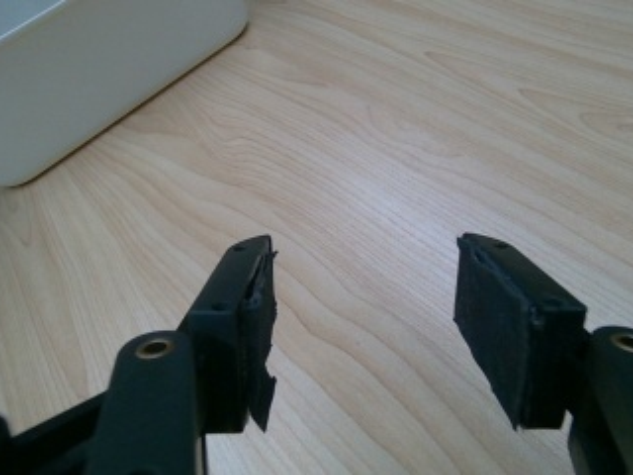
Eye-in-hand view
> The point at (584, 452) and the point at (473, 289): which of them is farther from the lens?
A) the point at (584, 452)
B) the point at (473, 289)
B) the point at (473, 289)
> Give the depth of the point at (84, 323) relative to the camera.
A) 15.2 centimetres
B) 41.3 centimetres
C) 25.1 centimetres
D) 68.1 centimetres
C) 25.1 centimetres
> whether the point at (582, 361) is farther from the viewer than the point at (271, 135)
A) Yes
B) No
B) No
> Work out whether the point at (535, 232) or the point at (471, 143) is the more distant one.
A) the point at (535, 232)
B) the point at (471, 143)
B) the point at (471, 143)
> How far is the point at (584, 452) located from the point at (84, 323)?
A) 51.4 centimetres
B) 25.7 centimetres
B) 25.7 centimetres
